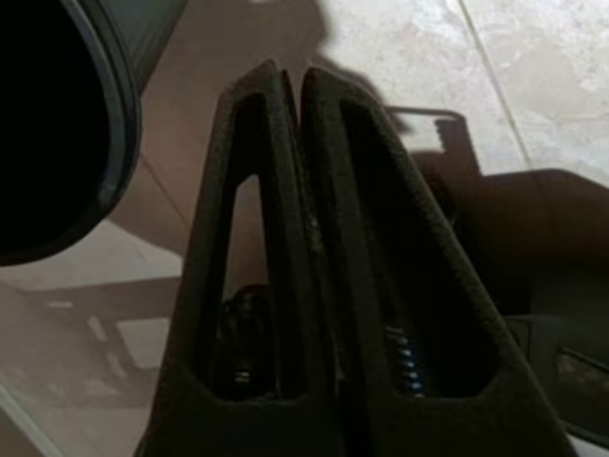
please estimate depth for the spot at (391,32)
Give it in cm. Roughly 69.8 cm.
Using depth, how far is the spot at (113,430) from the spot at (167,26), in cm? Roughly 73.5 cm.
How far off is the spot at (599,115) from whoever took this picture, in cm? Roughly 70.2 cm.
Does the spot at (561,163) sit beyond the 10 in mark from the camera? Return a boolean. True
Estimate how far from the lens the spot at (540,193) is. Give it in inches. Roughly 30.1 in.
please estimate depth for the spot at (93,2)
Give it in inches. Roughly 16.0 in.
